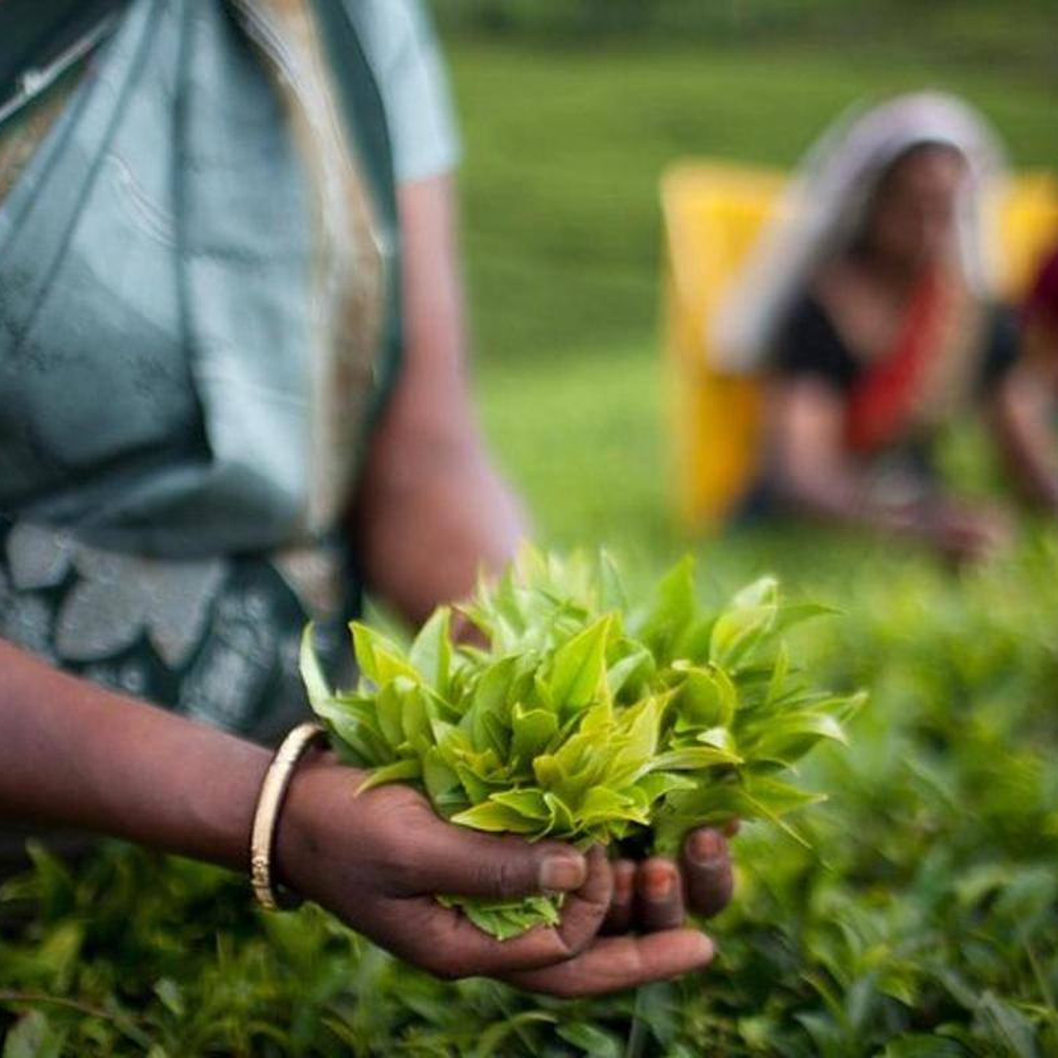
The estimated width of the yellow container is 0.5 metres.
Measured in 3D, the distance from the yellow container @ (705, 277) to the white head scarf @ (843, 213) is 0.3 metres.
